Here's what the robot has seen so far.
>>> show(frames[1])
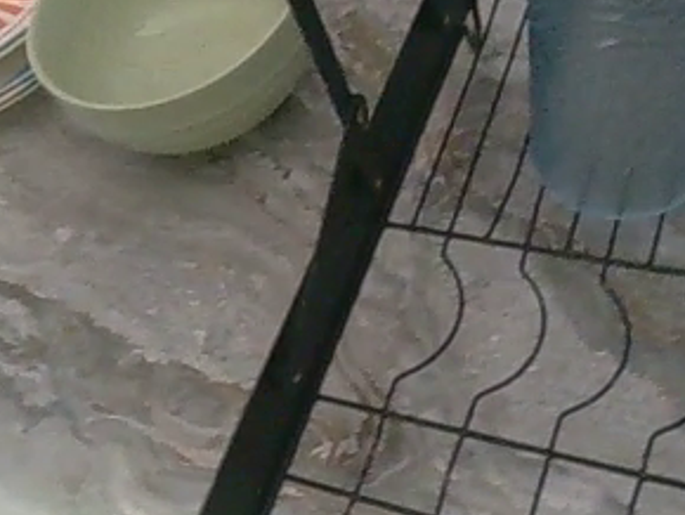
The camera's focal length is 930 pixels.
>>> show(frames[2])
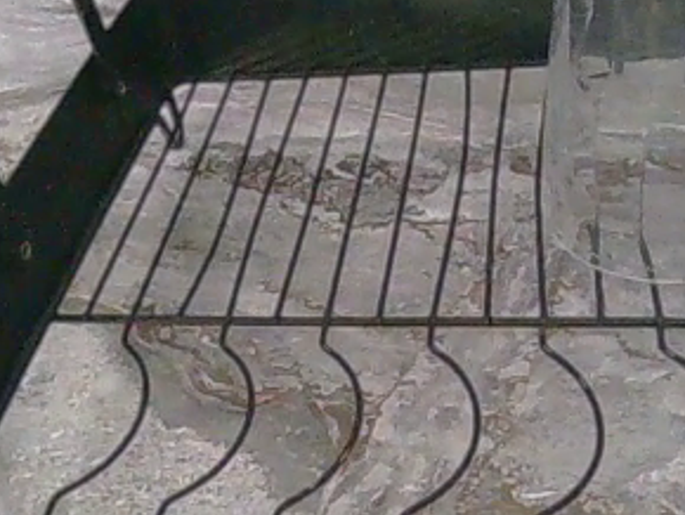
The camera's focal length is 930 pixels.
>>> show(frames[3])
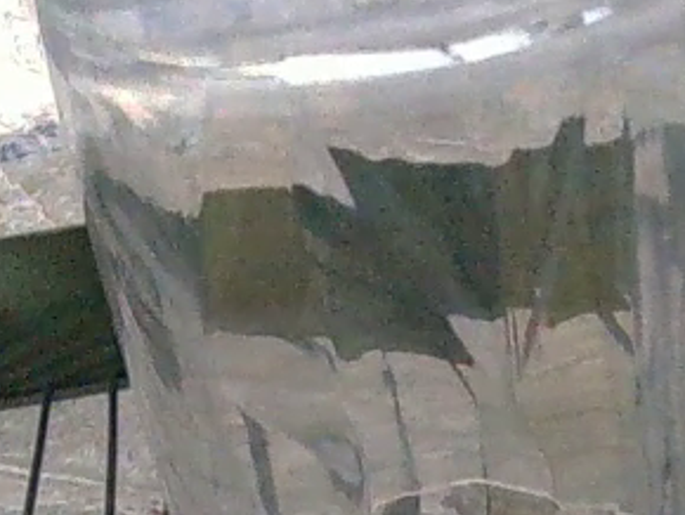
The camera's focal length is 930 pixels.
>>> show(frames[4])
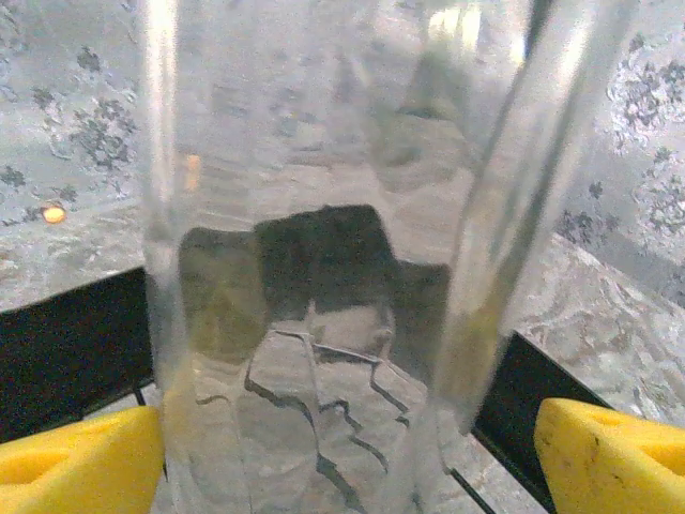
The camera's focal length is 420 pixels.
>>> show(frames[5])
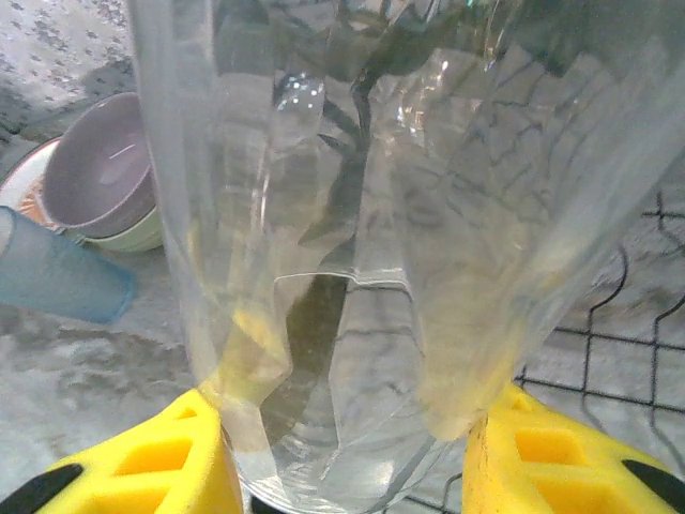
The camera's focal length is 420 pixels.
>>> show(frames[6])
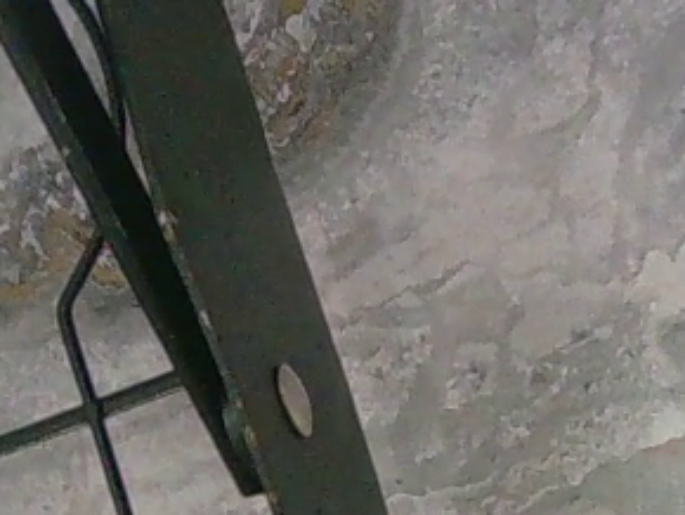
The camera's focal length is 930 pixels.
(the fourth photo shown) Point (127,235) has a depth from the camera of 25.3 centimetres.
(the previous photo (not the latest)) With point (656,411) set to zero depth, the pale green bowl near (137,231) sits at 15.0 centimetres.
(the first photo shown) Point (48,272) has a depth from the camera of 50.2 centimetres.
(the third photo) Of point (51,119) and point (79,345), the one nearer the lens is point (79,345).
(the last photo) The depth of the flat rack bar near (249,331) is 9.2 centimetres.
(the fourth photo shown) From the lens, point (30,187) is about 26.7 centimetres away.
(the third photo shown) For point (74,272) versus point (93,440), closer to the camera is point (74,272).
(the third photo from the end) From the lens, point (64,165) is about 27.2 centimetres away.
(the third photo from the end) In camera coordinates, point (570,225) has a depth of 39.0 centimetres.
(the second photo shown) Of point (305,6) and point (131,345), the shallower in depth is point (131,345).
